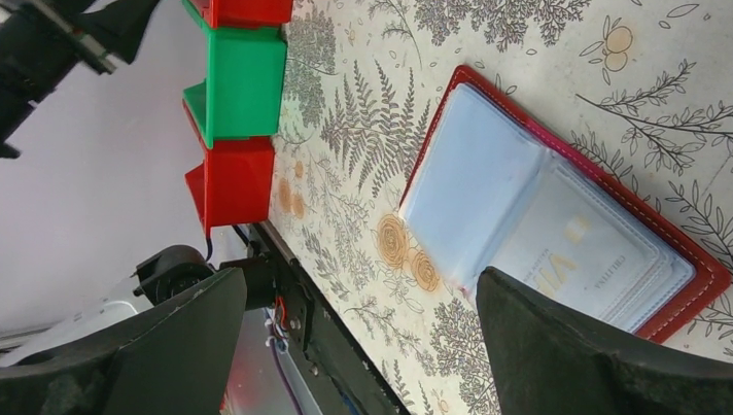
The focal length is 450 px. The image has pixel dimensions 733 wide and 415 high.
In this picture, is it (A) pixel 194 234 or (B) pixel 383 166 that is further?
(A) pixel 194 234

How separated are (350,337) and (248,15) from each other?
12.27 inches

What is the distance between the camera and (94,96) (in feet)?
2.04

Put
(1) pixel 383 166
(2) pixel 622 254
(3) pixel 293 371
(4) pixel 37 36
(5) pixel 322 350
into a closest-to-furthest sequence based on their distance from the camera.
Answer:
(2) pixel 622 254 → (1) pixel 383 166 → (4) pixel 37 36 → (5) pixel 322 350 → (3) pixel 293 371

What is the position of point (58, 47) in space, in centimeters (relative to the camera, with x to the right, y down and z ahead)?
(-26.0, -13.4, 37.1)

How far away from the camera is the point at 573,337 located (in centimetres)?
8.4

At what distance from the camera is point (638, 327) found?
6.65 inches

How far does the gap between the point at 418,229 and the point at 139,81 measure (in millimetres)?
553

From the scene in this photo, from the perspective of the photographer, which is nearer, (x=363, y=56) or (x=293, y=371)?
(x=363, y=56)

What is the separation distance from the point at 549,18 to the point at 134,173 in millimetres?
673

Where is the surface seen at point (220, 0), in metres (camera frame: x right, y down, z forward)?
(-0.129, -0.183, 0.395)

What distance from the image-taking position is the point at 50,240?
2.222 ft

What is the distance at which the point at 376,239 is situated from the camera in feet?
1.12

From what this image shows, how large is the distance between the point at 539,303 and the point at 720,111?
102 mm

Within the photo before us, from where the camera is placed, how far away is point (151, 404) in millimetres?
83

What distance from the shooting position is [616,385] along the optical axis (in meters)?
0.07

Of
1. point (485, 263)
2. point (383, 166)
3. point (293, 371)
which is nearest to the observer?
point (485, 263)

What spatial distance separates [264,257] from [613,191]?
426 millimetres

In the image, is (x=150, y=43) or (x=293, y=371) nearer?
(x=293, y=371)

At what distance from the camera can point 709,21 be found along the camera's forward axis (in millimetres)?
148

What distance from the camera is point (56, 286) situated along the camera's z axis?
2.340ft

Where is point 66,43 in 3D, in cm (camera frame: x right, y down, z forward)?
(-25.1, -13.7, 36.9)

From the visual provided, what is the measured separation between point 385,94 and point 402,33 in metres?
0.04
